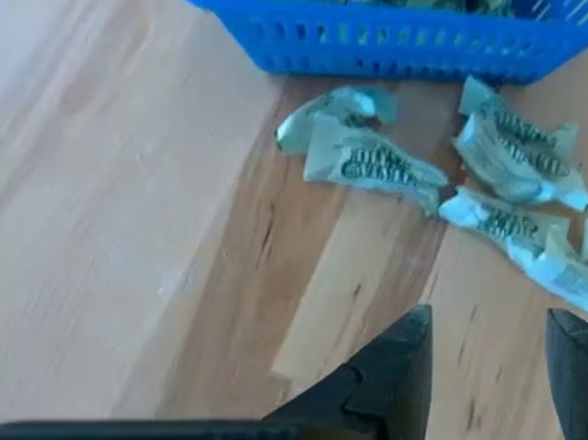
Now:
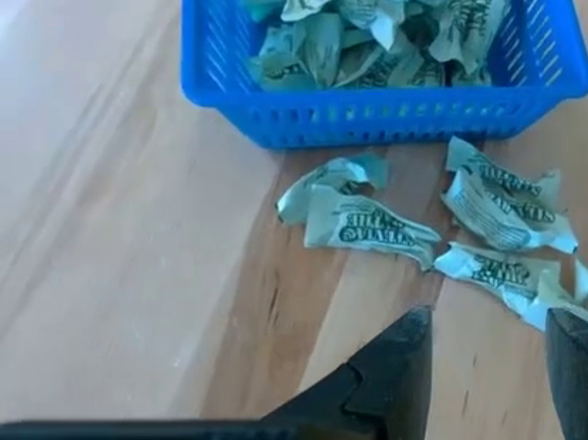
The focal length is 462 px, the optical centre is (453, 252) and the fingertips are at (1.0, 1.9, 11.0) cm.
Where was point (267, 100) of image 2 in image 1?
[273, 9]
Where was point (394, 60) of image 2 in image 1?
out of view
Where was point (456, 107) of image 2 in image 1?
[476, 43]
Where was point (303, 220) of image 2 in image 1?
[303, 151]
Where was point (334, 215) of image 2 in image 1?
[337, 148]
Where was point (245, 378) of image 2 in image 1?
[232, 313]
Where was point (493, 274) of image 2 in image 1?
[500, 225]
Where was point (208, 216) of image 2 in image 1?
[200, 138]
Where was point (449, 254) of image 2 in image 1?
[455, 201]
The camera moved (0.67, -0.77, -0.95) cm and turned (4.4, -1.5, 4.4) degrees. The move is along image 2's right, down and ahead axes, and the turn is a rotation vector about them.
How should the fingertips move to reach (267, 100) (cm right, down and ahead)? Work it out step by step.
In image 1: (273, 9)
Lens distortion: small
Corrected for the turn = (273, 9) rotated by (-4.4, 1.5, -4.4) degrees = (277, 68)
Parallax in y = 68 - 100 = -32 px
Pixels from centre = 68 - 252 = -184 px
Depth = (focal length × move down - pixels from centre × move ahead) / parallax = (462 × (-0.77) - (-184) × (-0.95)) / (-32) = (-355.74 - 174.8) / (-32) = -530.54 / (-32) = 16.6 cm
Right of the camera = (x - centre x) × depth / focal length = (267 - 453) × 16.6 / 462 = -6.7 cm
Down from the camera = (y - centre y) × depth / focal length = (100 - 252) × 16.6 / 462 = -5.5 cm
Offset = (right, down, depth) - fingertips = (-6.7, -5.5, 16.6) - (1.0, 1.9, 11.0) = (-7.7, -7.4, 5.6) cm
Between the fingers? no
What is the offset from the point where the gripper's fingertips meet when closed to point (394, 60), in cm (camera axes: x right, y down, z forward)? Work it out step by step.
In image 1: out of view, so can't triangulate
Estimated depth ≈ 20.5 cm
Right of the camera = (x - centre x) × depth / focal length = (394 - 453) × 20.5 / 462 = -2.6 cm
Down from the camera = (y - centre y) × depth / focal length = (60 - 252) × 20.5 / 462 = -8.5 cm
Offset = (right, down, depth) - fingertips = (-2.6, -8.5, 20.5) - (1.0, 1.9, 11.0) = (-3.6, -10.4, 9.5) cm
Between the fingers? no
